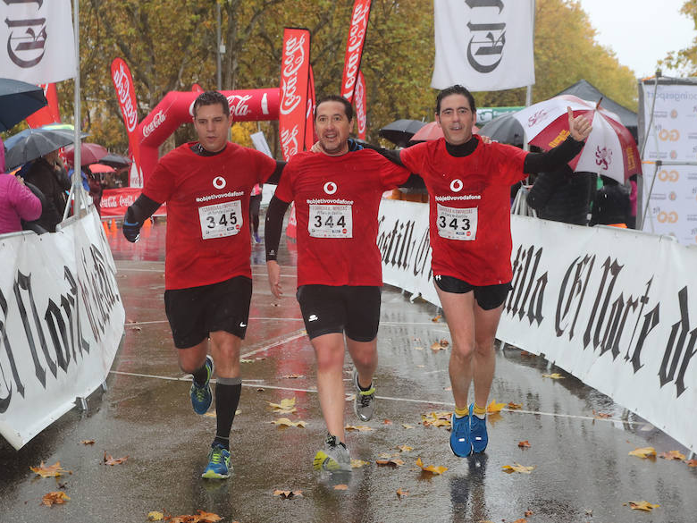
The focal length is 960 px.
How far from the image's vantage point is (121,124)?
6009 centimetres

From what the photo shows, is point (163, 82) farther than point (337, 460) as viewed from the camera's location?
Yes

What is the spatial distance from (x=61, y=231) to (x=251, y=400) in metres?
1.96

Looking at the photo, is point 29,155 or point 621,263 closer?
point 621,263

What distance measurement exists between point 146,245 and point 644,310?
666 inches

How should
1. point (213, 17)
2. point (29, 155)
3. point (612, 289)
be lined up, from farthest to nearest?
point (213, 17), point (29, 155), point (612, 289)

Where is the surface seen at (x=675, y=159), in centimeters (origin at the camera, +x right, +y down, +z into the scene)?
(405, -126, 1198)

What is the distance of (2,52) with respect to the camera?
390 inches

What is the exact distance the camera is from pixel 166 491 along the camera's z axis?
5.17m

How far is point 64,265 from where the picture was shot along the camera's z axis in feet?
23.9

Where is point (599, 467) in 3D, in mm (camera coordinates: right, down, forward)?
(1479, 1213, 5698)

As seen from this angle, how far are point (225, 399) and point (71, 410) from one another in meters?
1.92

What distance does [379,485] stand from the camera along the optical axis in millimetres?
5313

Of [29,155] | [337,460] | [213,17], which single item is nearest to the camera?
[337,460]

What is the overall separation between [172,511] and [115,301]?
560cm

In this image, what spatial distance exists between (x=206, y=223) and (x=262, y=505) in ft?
5.43

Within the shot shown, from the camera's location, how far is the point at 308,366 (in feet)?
28.7

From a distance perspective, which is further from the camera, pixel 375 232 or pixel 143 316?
pixel 143 316

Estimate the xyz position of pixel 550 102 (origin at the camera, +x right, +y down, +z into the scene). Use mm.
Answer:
(2184, -1724, 10463)

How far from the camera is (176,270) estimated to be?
5.66 metres

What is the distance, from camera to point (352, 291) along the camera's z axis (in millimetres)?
5684

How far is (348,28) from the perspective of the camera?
3791cm

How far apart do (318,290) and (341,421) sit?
2.55ft
